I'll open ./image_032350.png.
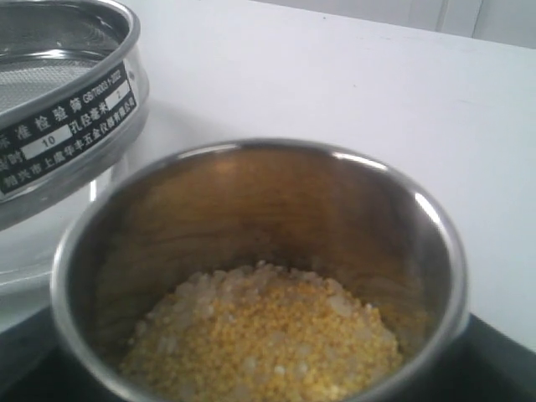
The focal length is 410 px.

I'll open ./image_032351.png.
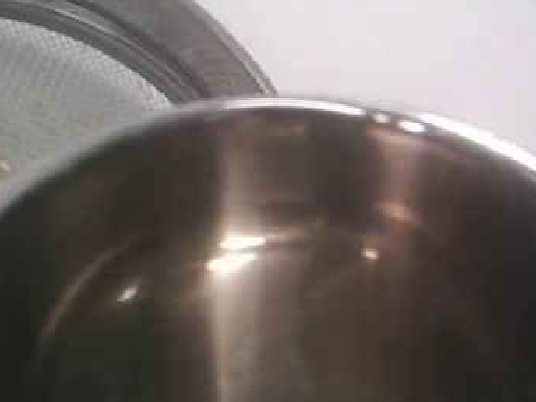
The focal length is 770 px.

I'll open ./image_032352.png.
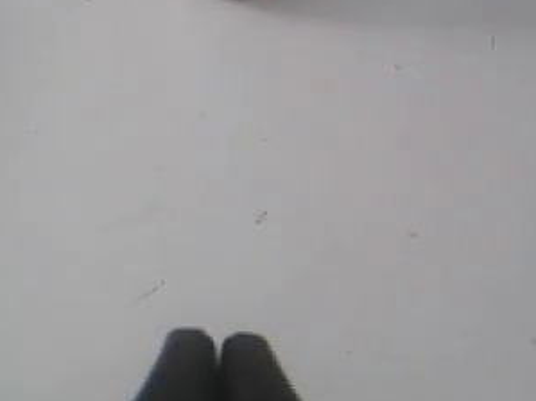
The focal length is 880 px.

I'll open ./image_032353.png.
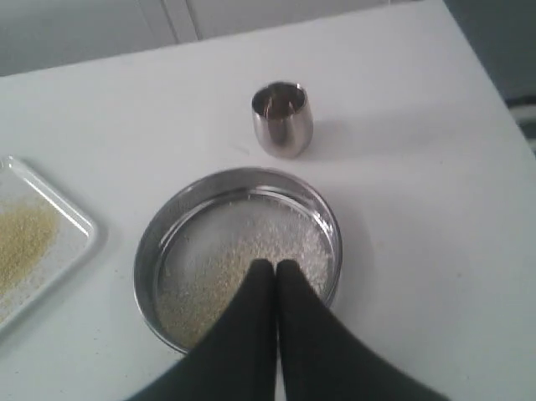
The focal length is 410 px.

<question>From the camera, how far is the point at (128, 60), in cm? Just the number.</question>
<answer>72.2</answer>
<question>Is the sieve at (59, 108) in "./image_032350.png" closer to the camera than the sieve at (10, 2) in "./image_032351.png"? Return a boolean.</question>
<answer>True</answer>
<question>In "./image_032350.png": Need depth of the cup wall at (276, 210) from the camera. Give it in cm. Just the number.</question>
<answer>12.1</answer>
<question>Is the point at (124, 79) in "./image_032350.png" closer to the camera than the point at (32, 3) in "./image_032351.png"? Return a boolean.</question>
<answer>True</answer>
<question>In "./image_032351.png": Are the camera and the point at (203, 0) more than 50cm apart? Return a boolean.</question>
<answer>False</answer>
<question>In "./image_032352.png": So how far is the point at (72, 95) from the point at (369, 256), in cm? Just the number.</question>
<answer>16.8</answer>
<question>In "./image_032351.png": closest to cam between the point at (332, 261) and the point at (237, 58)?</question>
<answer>point at (332, 261)</answer>
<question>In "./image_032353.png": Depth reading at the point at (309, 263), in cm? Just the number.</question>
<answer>43.9</answer>
